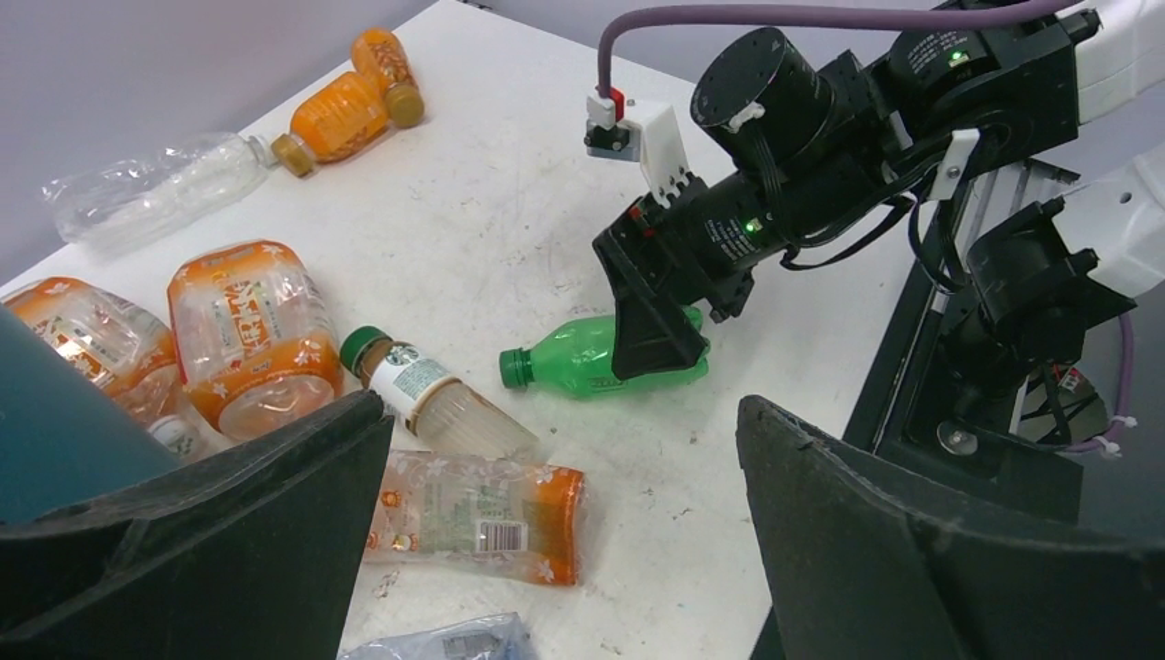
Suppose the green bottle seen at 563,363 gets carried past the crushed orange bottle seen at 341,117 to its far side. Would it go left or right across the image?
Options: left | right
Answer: left
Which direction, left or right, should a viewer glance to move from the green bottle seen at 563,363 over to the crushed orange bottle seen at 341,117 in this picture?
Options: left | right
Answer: left
